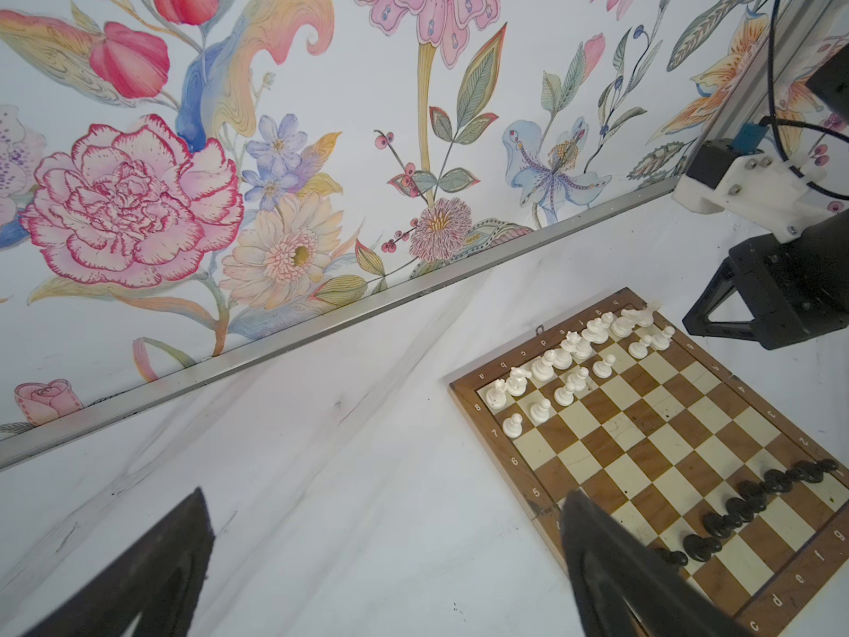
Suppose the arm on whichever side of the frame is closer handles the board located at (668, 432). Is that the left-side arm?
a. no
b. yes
a. no
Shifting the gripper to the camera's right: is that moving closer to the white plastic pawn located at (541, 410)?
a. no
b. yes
b. yes
